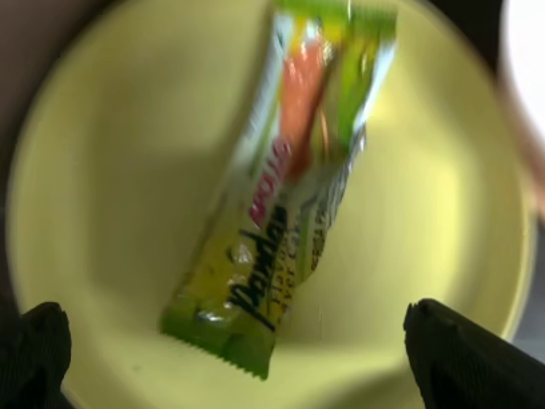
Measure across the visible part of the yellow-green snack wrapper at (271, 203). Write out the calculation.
Actual span ≈ 13.4 cm
Opposite edges: (217, 356), (344, 0)
Span in the image = √((344 - 217)² + (356 - 0)²) = 378 px
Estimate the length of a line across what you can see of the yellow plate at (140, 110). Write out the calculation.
Actual span ≈ 18.2 cm
Opposite edges: (12, 181), (521, 181)
Span in the image = 521 - 12 = 509 px
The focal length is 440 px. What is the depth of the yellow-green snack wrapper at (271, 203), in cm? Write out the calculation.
Distance from the camera = focal length × actual span / span in the image = 440 × 13.4 / 378 = 15.6 cm
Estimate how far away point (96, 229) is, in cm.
18.3
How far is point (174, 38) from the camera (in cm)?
18.1
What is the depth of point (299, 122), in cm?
16.1
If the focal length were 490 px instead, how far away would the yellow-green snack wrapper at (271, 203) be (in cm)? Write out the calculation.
Distance from the camera = focal length × actual span / span in the image = 490 × 13.4 / 378 = 17.4 cm
